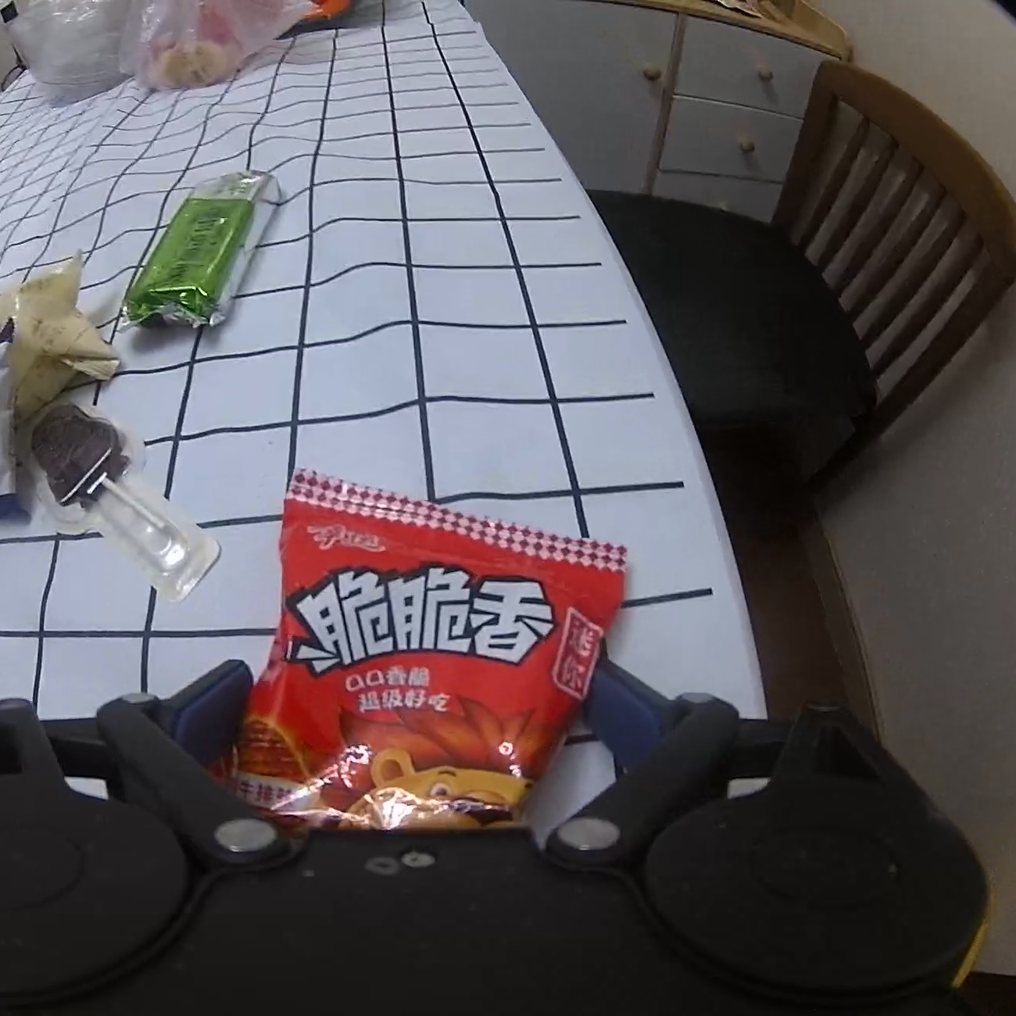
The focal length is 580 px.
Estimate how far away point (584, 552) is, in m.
0.151
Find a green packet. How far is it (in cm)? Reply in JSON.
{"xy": [191, 277], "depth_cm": 22.1}
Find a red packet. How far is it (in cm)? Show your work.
Pixel: (425, 678)
Edge pixels: (275, 640), (574, 711)
Size in pixels = √((574 - 275)² + (711 - 640)²) = 307 px
Actual size ≈ 7.1 cm
Distance from the camera = focal length · actual size / size in pixels = 580 · 7.1 / 307 = 13.4 cm
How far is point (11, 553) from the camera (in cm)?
19.1
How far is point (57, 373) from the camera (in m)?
0.213
